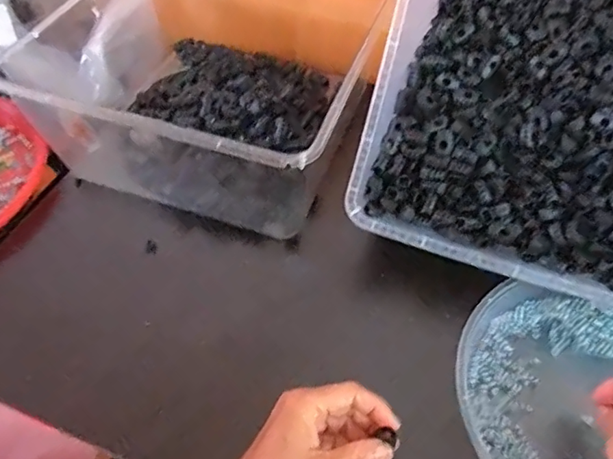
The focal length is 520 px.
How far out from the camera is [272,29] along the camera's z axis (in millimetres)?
639

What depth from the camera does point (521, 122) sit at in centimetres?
43.8

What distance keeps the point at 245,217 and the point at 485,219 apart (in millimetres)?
219

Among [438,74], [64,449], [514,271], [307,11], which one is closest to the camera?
[514,271]

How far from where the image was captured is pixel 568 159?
430 millimetres

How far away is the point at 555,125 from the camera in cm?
43.4

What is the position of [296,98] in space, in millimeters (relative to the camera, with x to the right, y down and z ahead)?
(-11, -148, 581)

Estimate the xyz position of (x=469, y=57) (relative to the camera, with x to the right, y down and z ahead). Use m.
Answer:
(0.148, -0.157, 0.471)

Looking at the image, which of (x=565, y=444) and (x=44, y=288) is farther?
(x=44, y=288)

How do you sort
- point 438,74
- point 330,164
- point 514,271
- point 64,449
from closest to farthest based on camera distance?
point 514,271 < point 438,74 < point 330,164 < point 64,449

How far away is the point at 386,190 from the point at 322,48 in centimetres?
28.3

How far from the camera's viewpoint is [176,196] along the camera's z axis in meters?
0.521

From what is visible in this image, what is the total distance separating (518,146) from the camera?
1.431ft

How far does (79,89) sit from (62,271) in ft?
0.664

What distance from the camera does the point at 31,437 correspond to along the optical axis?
1.156m

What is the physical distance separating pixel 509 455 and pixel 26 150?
0.561 m

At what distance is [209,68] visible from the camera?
63.0 cm

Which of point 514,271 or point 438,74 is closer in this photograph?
point 514,271

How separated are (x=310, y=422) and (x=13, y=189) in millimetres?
397

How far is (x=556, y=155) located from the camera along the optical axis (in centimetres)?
43.2

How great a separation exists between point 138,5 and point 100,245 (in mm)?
295

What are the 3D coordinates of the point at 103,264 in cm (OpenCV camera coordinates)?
(-19.7, 3.3, 50.2)

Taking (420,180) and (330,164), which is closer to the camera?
(420,180)
